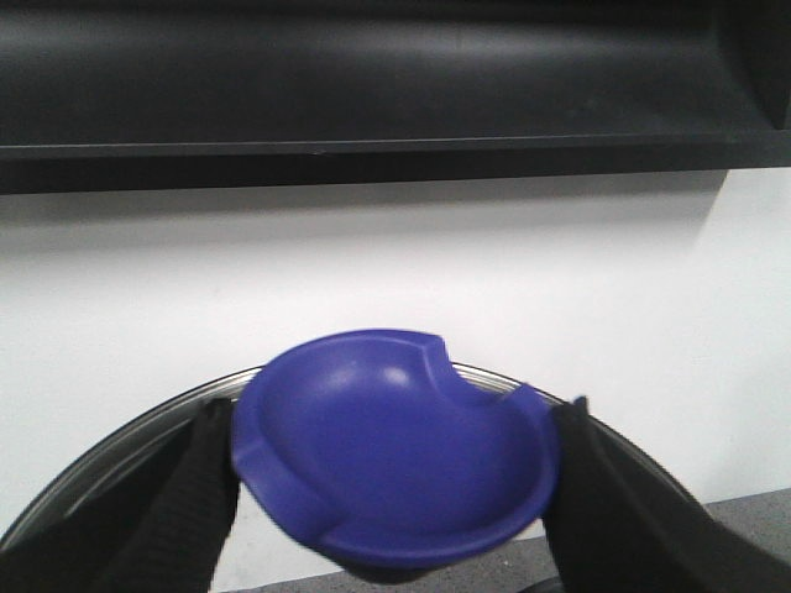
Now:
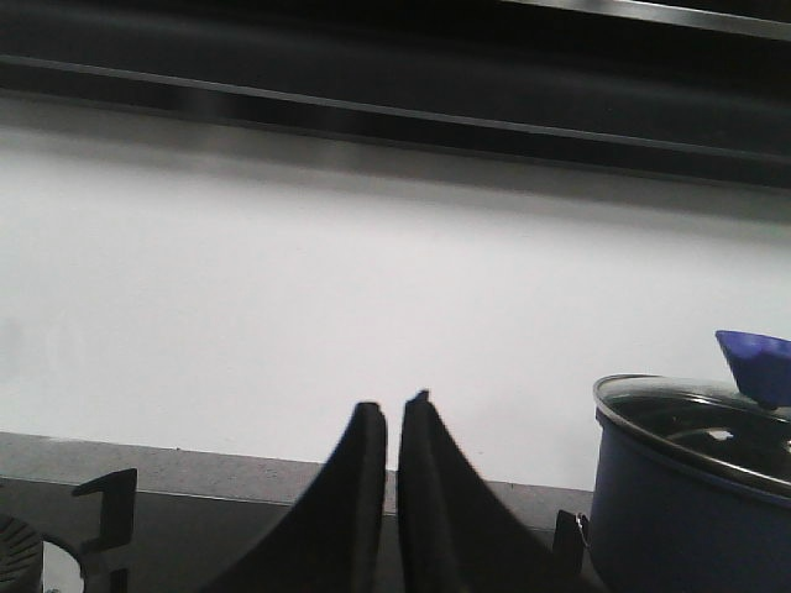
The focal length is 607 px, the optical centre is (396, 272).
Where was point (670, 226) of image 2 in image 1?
[536, 225]
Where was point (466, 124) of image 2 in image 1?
[204, 154]
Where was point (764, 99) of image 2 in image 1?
[649, 38]
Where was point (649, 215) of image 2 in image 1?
[508, 214]
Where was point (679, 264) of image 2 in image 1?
[550, 272]
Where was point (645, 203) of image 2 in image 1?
[502, 199]
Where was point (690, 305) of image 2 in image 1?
[567, 319]
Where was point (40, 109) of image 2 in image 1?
out of view
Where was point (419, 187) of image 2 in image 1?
[170, 227]
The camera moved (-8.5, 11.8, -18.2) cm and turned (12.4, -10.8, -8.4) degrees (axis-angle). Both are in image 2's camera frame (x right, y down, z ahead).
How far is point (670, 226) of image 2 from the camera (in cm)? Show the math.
Same point in image 1: (536, 225)
Lens distortion: small
Corrected for the turn = (536, 225) rotated by (-12.4, 10.8, 8.4) degrees = (662, 390)
Disparity in y = 390 − 226 = 164 px
Pixels from centre = 390 − 272 = 118 px
Depth = (focal length × move down − pixels from centre × move ahead) / disparity = (607 × 11.8 − 118 × (-18.2)) / 164 = (7162.6 − (-2147.6)) / 164 = 9310.2 / 164 = 56.8 cm
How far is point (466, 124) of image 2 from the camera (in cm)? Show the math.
Same point in image 1: (204, 154)
Lens distortion: small
Corrected for the turn = (204, 154) rotated by (-12.4, 10.8, 8.4) degrees = (335, 272)
Disparity in y = 272 − 124 = 148 px
Pixels from centre = 272 − 272 = 0 px
Depth = (focal length × move down − pixels from centre × move ahead) / disparity = (607 × 11.8 − 0 × (-18.2)) / 148 = (7162.6 − 0) / 148 = 7162.6 / 148 = 48.4 cm
